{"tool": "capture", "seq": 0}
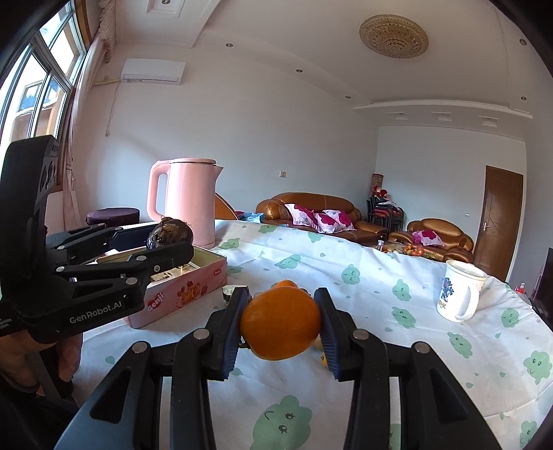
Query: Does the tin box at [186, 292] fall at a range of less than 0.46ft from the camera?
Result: No.
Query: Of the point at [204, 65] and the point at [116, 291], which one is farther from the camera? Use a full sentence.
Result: Of the pair the point at [116, 291] and the point at [204, 65], the one farther out is the point at [204, 65].
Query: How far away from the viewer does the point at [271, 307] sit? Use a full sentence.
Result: The estimated depth of the point at [271, 307] from the camera is 0.3ft.
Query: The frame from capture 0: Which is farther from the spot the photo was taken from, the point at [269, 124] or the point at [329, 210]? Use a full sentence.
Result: Of the two, the point at [269, 124] and the point at [329, 210], the farther is the point at [329, 210].
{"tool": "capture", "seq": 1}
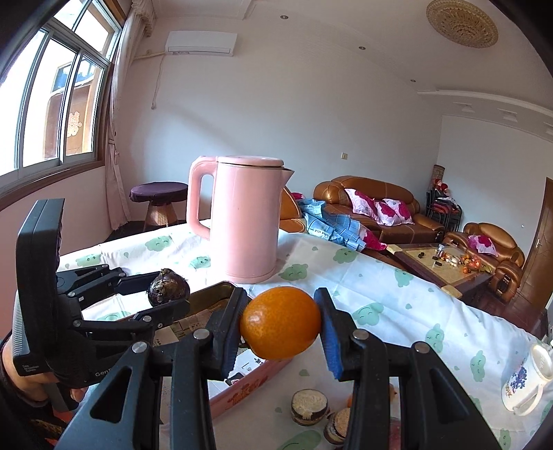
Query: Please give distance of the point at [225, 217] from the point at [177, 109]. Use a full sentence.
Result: The actual distance between the point at [225, 217] and the point at [177, 109] is close to 7.5ft.
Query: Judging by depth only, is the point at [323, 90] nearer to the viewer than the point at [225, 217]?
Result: No.
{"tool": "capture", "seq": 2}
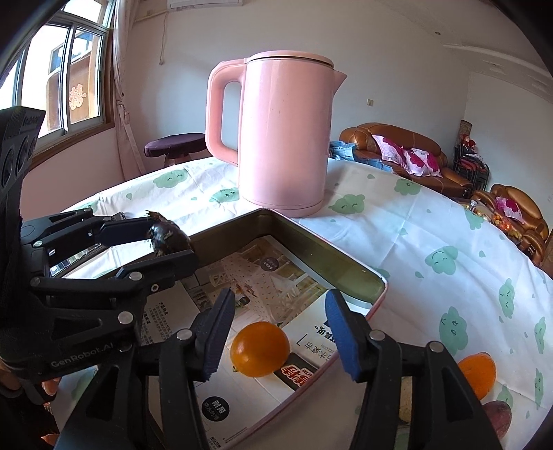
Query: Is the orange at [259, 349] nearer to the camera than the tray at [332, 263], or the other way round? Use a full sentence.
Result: Depth-wise, of the tray at [332, 263] and the orange at [259, 349], the nearer is the orange.
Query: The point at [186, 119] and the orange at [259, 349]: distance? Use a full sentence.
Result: The point at [186, 119] and the orange at [259, 349] sit about 7.8ft from each other.
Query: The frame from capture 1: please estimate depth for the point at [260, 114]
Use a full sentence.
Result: The image puts the point at [260, 114] at a depth of 7.1ft.
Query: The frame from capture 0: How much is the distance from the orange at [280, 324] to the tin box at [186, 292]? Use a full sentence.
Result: The straight-line distance between the orange at [280, 324] and the tin box at [186, 292] is 0.8ft.
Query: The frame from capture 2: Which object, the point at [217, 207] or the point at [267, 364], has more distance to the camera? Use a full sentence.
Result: Looking at the point at [217, 207] and the point at [267, 364], the one further back is the point at [217, 207].
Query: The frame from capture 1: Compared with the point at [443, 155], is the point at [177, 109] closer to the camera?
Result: Yes.
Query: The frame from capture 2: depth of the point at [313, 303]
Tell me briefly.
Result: The depth of the point at [313, 303] is 0.6ft.
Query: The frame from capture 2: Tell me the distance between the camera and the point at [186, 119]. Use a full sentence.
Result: The distance between the lens and the point at [186, 119] is 6.1ft.
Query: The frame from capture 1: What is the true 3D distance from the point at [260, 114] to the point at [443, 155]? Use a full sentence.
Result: A string stretched from the point at [260, 114] to the point at [443, 155] would measure 12.5ft.
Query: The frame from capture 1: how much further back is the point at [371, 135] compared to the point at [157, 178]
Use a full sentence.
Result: Behind the point at [157, 178], at a greater camera distance, sits the point at [371, 135], by 2.1ft.
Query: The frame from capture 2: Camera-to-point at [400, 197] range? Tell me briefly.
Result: Measured from the camera, the point at [400, 197] is 1.0ft away.
